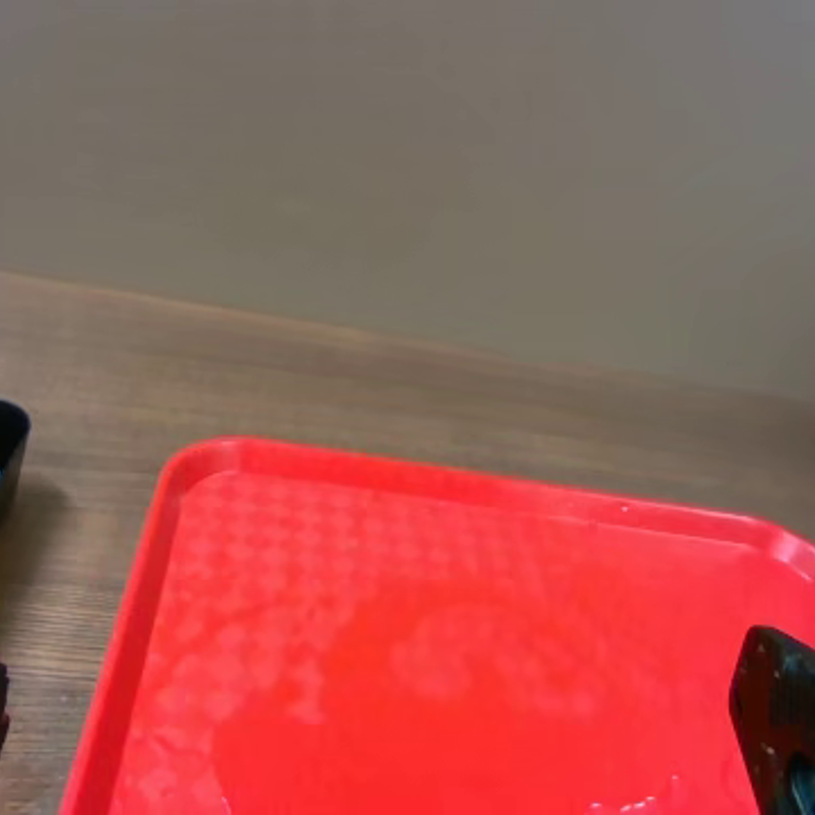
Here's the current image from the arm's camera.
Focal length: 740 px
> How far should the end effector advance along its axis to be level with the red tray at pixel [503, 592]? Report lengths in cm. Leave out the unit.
22.7
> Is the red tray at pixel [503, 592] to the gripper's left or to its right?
right
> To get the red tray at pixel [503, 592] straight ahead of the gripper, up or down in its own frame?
down
